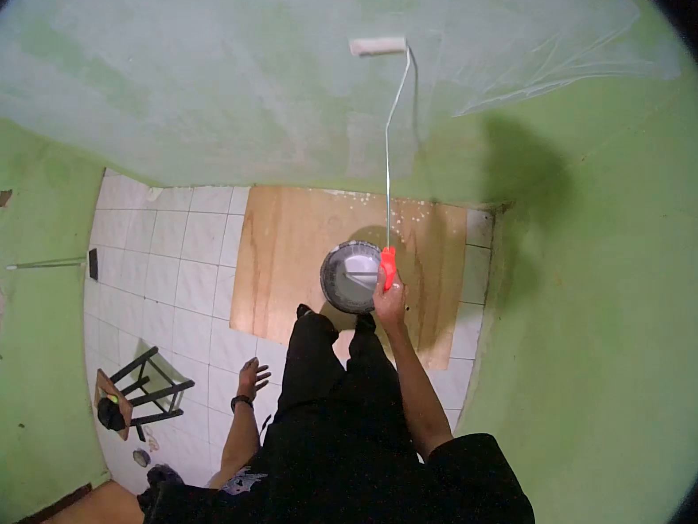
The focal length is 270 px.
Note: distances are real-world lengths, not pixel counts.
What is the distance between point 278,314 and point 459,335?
0.963 m

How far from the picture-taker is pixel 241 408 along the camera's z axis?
502 millimetres

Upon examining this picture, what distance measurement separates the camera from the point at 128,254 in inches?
59.07

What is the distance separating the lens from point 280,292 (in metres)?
1.435

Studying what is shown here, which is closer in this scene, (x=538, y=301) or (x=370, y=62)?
(x=370, y=62)

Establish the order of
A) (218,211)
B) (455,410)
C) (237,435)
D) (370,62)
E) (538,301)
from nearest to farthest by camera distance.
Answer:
(237,435)
(370,62)
(538,301)
(455,410)
(218,211)

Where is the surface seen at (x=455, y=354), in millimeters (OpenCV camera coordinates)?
(563, 479, 1305)

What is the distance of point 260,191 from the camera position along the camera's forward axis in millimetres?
1473

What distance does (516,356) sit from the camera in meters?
0.891

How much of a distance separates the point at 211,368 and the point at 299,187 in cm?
117.2

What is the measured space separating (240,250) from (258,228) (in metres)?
0.157

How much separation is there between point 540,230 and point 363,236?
2.862 feet

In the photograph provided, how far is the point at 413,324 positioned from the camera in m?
1.324

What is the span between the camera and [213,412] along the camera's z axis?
137.3 centimetres

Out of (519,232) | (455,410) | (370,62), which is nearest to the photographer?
(370,62)

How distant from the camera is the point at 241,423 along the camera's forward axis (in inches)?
17.58

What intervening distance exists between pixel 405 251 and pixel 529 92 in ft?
3.284

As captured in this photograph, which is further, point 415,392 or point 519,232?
point 519,232

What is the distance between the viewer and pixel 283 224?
4.735 feet

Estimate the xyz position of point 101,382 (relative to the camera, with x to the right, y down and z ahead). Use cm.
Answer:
(-125.9, 61.1, 85.9)

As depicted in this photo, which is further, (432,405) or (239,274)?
(239,274)

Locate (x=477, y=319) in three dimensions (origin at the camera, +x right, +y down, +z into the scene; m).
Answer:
(0.688, 0.298, 1.321)

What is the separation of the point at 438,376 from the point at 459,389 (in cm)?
15.3
